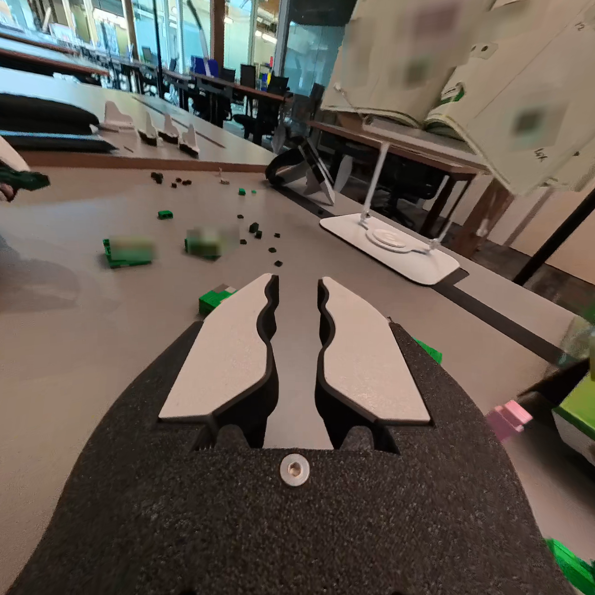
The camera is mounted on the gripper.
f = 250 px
If you measured straight from point column 78, row 7 to point column 6, row 255 with a ruler, what would you get?
290.4 inches
If you measured straight from point column 569, row 432 to point column 320, row 17 with a ruler, what would you get?
236.6 inches
If you measured straight from point column 546, row 202 to point column 293, row 260 with a ruler, what would you get?
146.9 inches
Give me the depth of point column 320, row 17.
158.6 inches
Which one is more distant from the lens: point column 546, row 202 or point column 569, row 432?
point column 546, row 202
Work out whether point column 78, row 7 or point column 361, row 280 is the more distant one.
point column 78, row 7
Estimate the camera's range to point column 6, row 255.
9.1 inches
